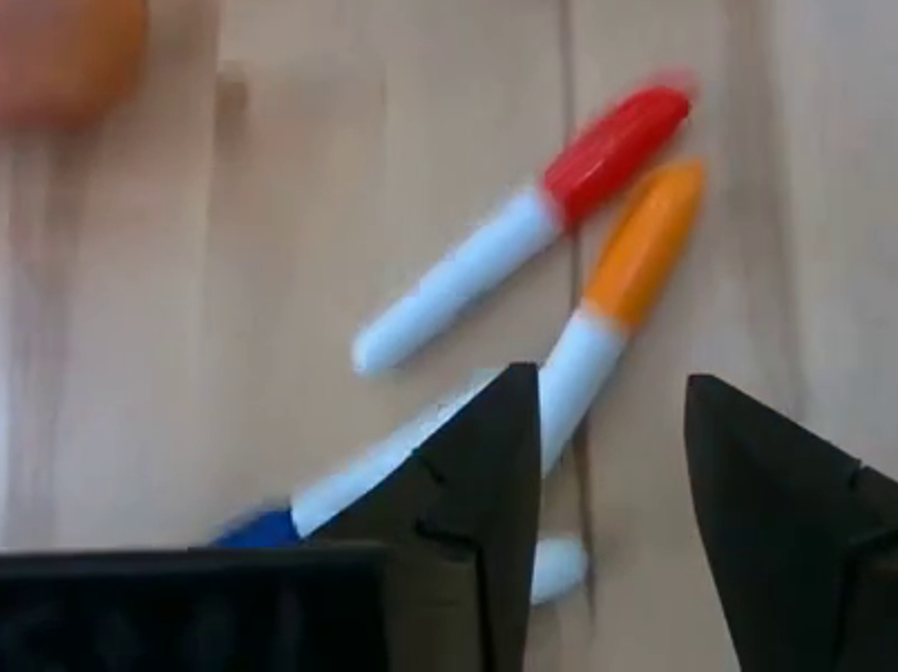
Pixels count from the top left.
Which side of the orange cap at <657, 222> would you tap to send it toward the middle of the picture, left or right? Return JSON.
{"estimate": "right"}

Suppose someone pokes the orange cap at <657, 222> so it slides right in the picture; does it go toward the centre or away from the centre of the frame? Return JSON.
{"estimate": "away from the centre"}

